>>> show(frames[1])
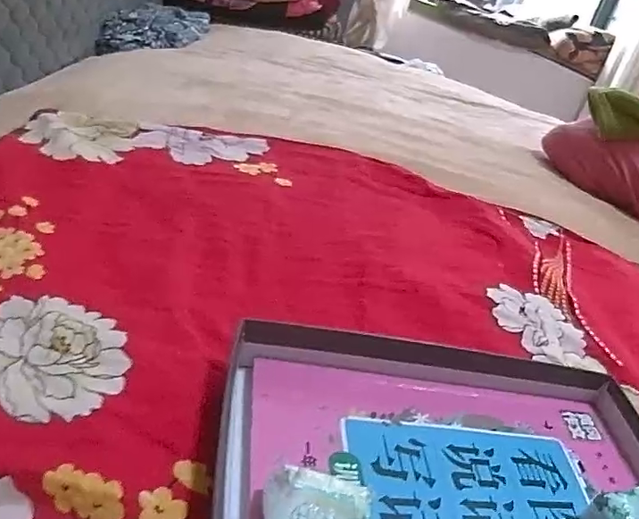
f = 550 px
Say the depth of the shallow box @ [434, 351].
380 mm

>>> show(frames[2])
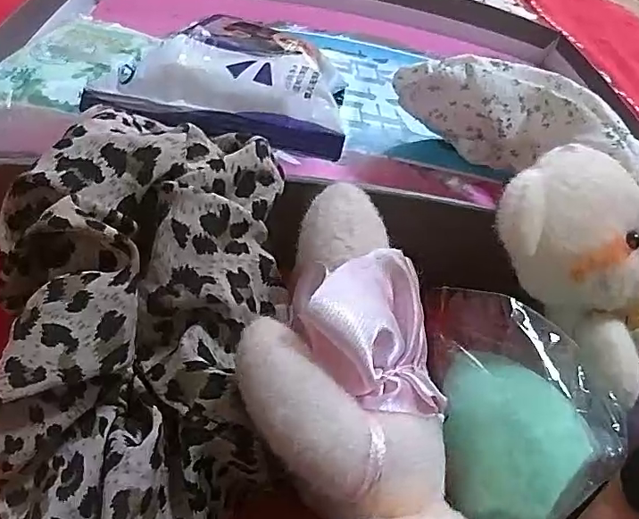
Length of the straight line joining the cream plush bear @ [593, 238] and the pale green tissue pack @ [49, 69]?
174 mm

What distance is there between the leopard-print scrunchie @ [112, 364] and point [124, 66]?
96 mm

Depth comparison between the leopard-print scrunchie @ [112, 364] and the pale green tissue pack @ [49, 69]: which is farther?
The pale green tissue pack

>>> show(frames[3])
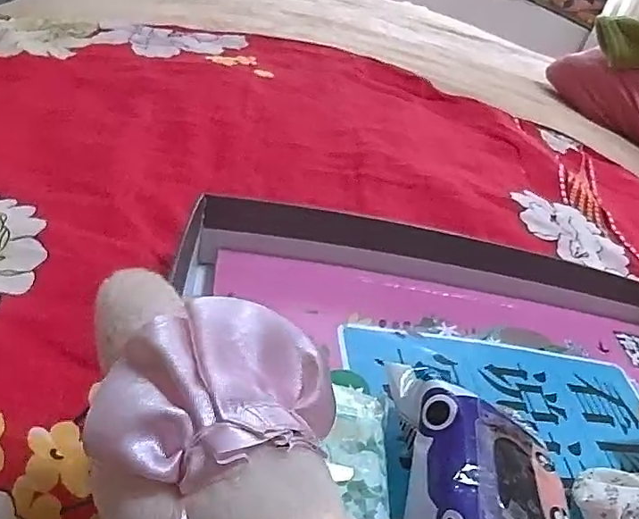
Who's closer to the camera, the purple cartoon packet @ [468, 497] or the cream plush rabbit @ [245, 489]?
The cream plush rabbit

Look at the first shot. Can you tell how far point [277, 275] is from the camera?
448 mm

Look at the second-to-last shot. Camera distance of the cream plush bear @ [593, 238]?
118 mm

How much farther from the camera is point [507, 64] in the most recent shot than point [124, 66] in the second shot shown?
990 mm

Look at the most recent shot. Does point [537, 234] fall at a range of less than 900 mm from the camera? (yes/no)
Yes

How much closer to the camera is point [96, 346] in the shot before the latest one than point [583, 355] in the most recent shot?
183 mm

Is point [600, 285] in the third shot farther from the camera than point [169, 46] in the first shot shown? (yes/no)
No

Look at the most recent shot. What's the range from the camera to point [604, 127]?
942 mm

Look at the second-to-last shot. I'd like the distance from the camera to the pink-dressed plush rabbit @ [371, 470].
85 mm

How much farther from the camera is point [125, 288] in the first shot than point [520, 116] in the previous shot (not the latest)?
209 mm

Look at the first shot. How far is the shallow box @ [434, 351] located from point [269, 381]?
119 mm

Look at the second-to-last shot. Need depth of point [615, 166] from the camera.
133 mm

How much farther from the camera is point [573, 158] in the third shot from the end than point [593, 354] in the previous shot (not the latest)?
936 mm

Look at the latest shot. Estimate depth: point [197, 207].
246 mm

